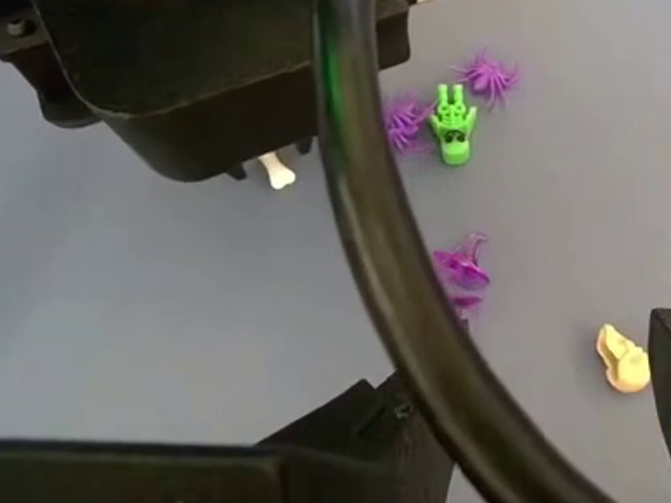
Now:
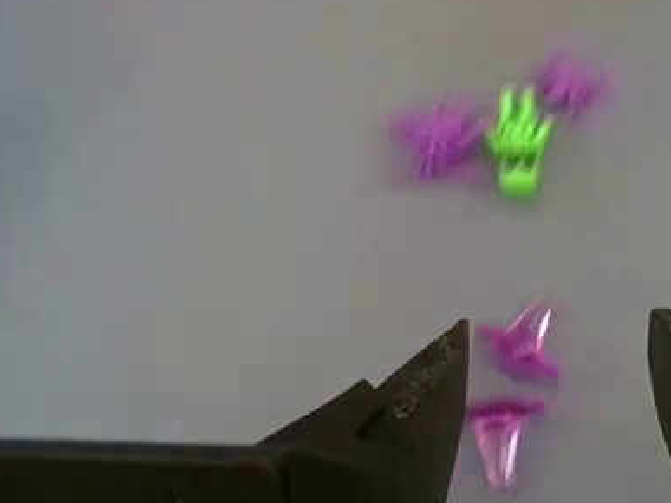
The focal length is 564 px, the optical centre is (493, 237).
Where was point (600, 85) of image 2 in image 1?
[517, 79]
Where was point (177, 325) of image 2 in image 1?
[222, 267]
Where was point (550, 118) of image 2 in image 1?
[476, 105]
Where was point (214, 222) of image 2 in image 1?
[237, 194]
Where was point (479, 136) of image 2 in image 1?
[424, 120]
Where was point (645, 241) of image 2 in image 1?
[547, 188]
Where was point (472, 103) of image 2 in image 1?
[416, 95]
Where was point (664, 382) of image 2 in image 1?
on the gripper
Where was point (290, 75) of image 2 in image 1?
hidden
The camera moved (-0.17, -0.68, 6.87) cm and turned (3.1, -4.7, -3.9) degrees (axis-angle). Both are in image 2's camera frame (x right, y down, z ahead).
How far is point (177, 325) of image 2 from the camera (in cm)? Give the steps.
In image 1: (222, 267)
Lens distortion: small
Corrected for the turn = (222, 267) rotated by (-3.1, 4.7, 3.9) degrees = (274, 280)
Parallax in x = 274 - 177 = 97 px
Pixels from centre = 274 - 493 = -219 px
Depth = (focal length * move right - pixels from centre * move ahead) / parallax = (564 * (-0.17) - (-219) * 6.87) / 97 = (-95.88 - (-1504.53)) / 97 = 1408.65 / 97 = 14.5 cm
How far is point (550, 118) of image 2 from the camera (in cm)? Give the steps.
In image 1: (476, 105)
Lens distortion: small
Corrected for the turn = (476, 105) rotated by (-3.1, 4.7, 3.9) degrees = (530, 137)
Parallax in x = 530 - 550 = -20 px
Pixels from centre = 530 - 493 = 37 px
Depth = (focal length * move right - pixels from centre * move ahead) / parallax = (564 * (-0.17) - 37 * 6.87) / (-20) = (-95.88 - 254.19) / (-20) = -350.07 / (-20) = 17.5 cm
